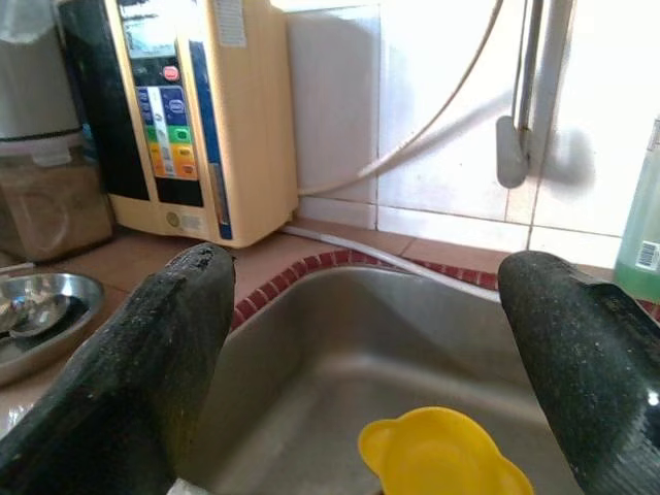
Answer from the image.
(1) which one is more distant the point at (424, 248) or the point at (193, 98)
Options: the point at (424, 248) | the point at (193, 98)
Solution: the point at (424, 248)
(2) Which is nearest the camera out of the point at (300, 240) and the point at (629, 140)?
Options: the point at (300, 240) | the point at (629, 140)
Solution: the point at (629, 140)
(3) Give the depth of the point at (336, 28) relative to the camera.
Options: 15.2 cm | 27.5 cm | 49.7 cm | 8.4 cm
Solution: 49.7 cm
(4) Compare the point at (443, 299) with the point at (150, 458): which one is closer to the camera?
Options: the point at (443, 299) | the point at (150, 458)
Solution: the point at (150, 458)
